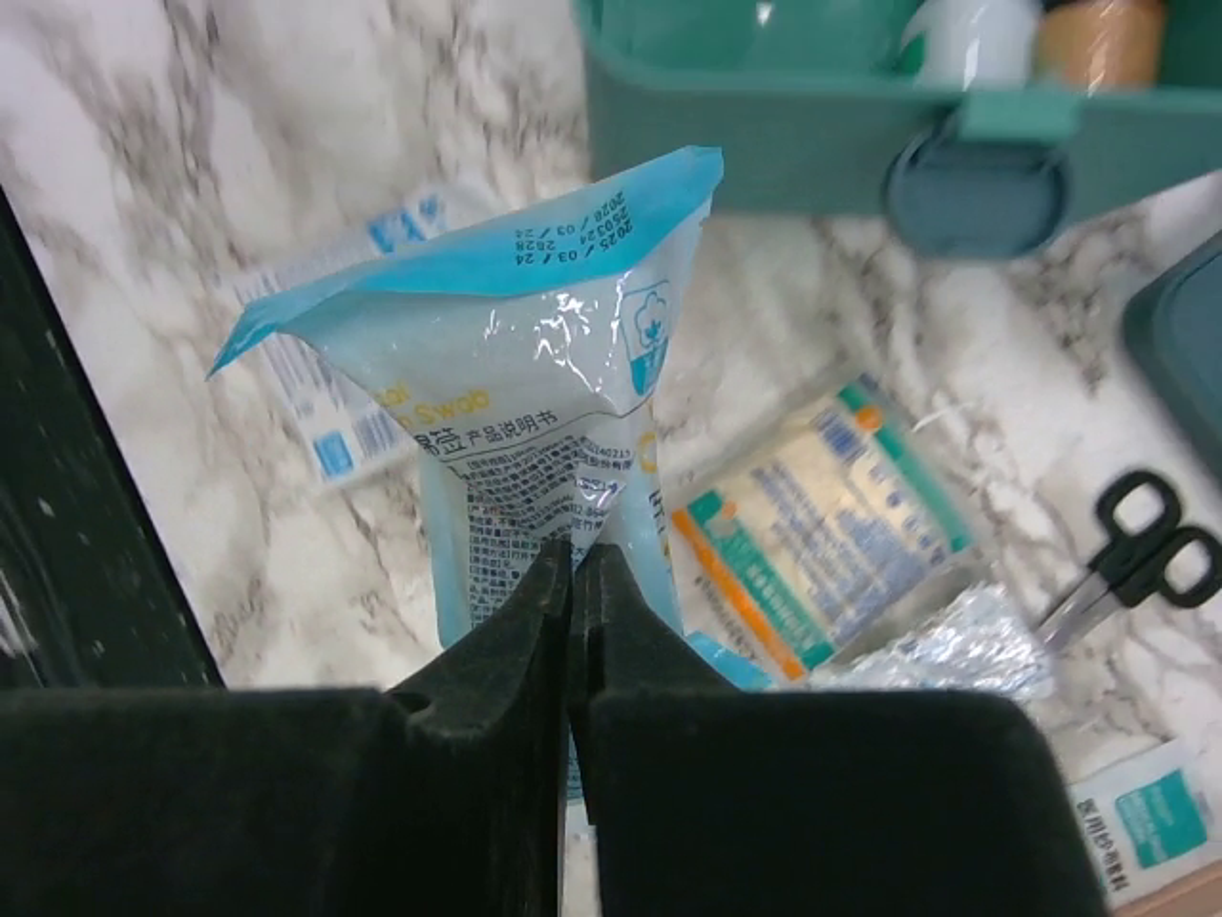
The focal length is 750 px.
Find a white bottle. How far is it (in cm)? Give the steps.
Position in the image: (961, 42)
Opposite edges: (902, 43), (1032, 43)
Apparent size = 1032 − 902 = 130 px
Actual size ≈ 4.3 cm
Distance from the camera = focal length × actual size / apparent size = 750 × 4.3 / 130 = 24.8 cm
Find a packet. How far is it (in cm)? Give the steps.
Position in the image: (816, 530)
Opposite edges: (724, 597), (921, 461)
Apparent size = √((921 − 724)² + (597 − 461)²) = 239 px
Actual size ≈ 9.0 cm
Distance from the camera = focal length × actual size / apparent size = 750 × 9.0 / 239 = 28.2 cm
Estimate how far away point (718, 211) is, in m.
0.288
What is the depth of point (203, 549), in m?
0.301
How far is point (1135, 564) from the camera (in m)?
0.306
